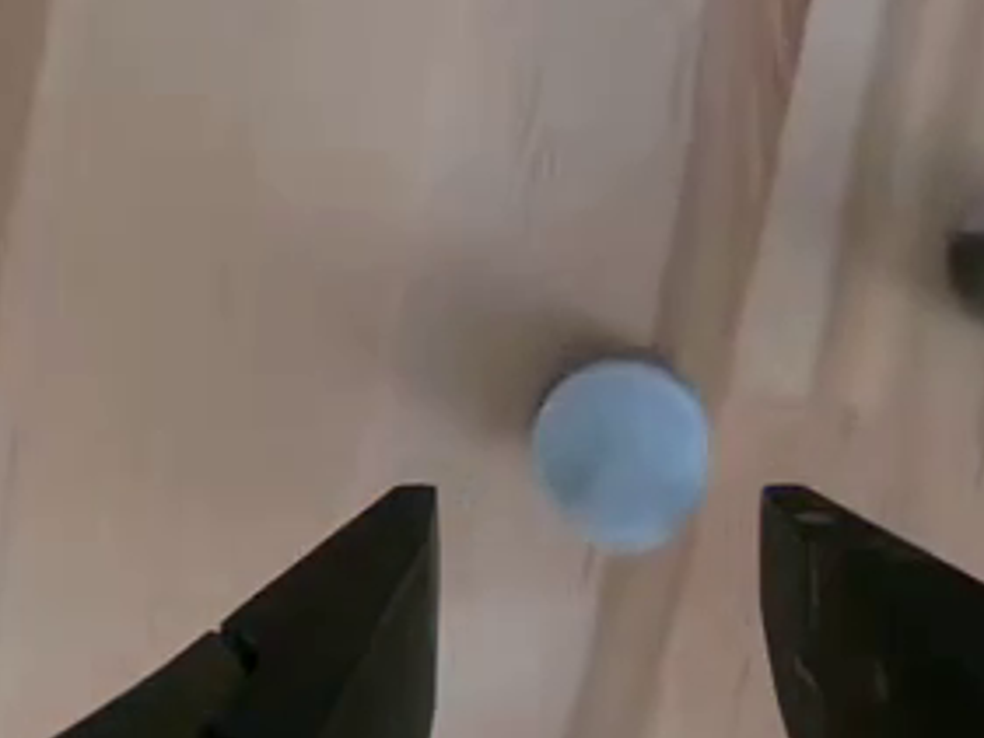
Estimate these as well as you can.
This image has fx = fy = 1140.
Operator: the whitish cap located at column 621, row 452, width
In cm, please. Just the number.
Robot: 1.6
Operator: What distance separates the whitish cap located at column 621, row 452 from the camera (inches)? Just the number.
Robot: 4.0
